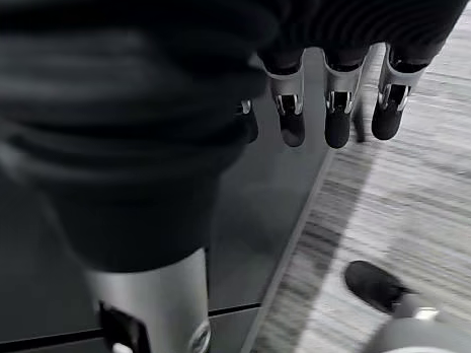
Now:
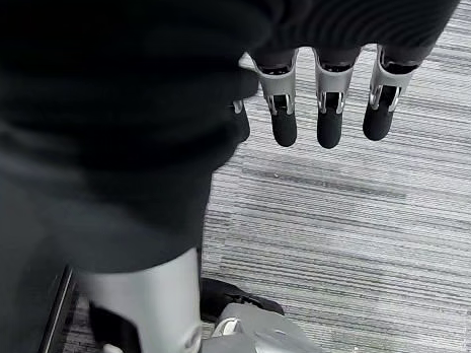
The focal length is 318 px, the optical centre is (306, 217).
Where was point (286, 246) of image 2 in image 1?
[460, 249]
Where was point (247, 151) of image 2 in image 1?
[431, 143]
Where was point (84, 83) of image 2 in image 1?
on the gripper
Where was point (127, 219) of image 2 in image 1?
on the gripper
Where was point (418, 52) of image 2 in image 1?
on the gripper
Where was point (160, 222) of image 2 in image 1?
on the gripper
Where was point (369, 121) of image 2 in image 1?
on the gripper
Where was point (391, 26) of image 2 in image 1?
on the gripper
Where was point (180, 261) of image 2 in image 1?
on the gripper
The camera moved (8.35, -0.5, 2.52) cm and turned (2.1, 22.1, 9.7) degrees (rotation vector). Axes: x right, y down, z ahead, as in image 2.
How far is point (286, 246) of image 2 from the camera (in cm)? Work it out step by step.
Match in image 1: (460, 249)
Lens distortion: small
Without the rotation = (460, 249) rotated by (-2.1, -22.1, -9.7) degrees = (331, 243)
Shift in x = 331 - 286 = 45 px
Pixels from centre = 331 - 306 = 25 px
Depth = (focal length * move right - pixels from centre * move ahead) / shift = (318 * 8.35 - 25 * 2.52) / 45 = (2655.3 - 63) / 45 = 2592.3 / 45 = 57.6 cm
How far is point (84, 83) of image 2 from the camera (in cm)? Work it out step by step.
Match in image 1: it moves with the camera, so can't triangulate
Depth by eye ≈ 4.8 cm
